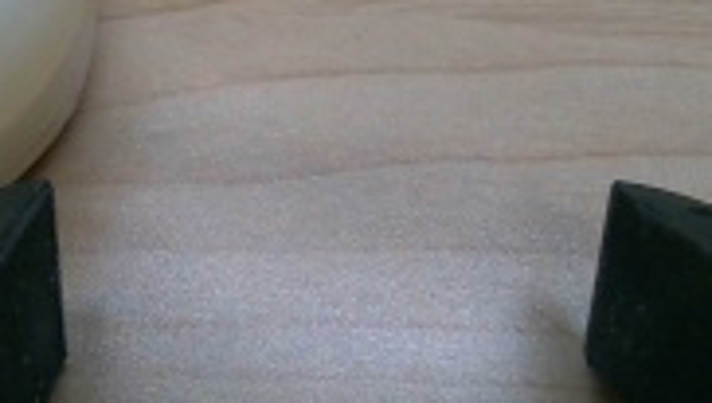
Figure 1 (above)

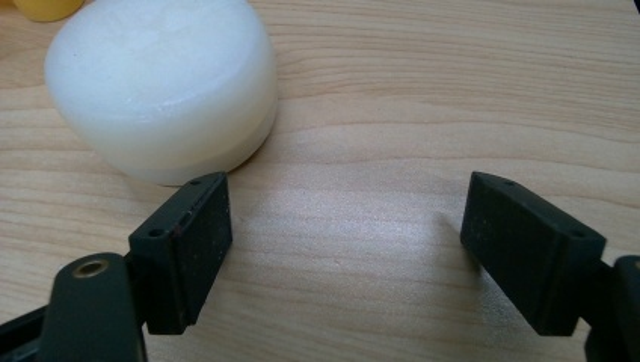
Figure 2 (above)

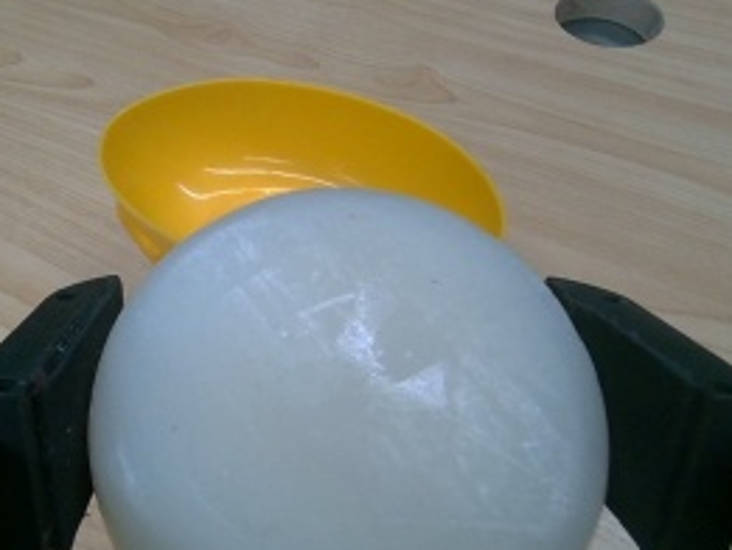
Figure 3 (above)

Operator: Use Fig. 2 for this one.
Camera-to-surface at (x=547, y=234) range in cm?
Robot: 6.3 cm
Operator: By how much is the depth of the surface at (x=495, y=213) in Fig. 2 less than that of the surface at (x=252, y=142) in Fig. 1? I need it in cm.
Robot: 4.3 cm
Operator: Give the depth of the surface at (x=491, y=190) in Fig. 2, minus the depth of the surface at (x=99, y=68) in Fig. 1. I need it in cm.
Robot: -4.5 cm
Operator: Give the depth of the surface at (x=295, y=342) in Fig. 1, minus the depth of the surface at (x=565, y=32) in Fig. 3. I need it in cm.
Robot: -20.9 cm
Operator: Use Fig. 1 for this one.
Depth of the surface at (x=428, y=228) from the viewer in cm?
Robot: 11.7 cm
